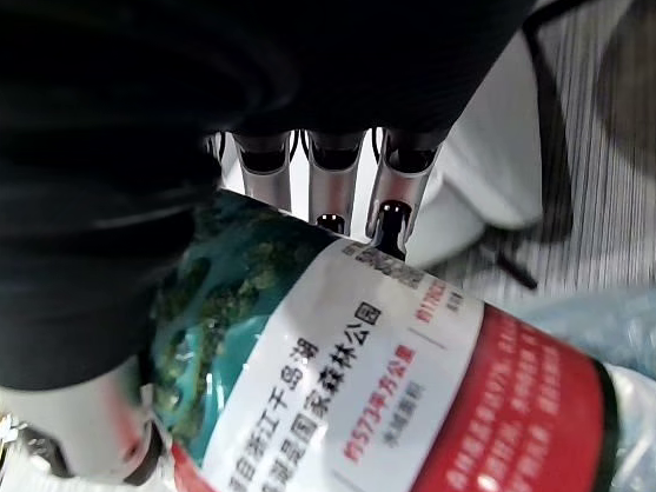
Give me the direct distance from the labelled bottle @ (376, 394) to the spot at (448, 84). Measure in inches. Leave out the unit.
2.4

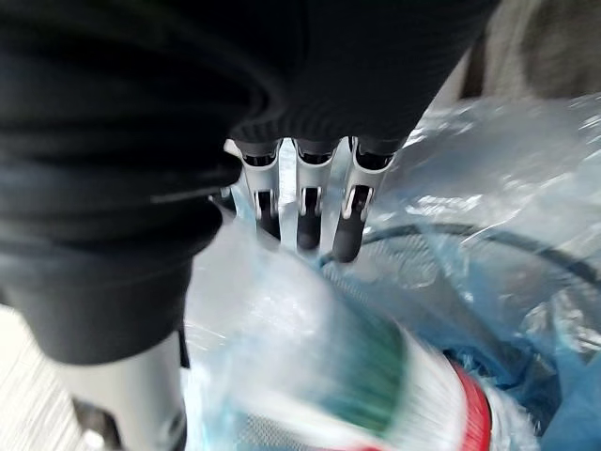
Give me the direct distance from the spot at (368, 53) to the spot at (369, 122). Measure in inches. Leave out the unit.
1.1

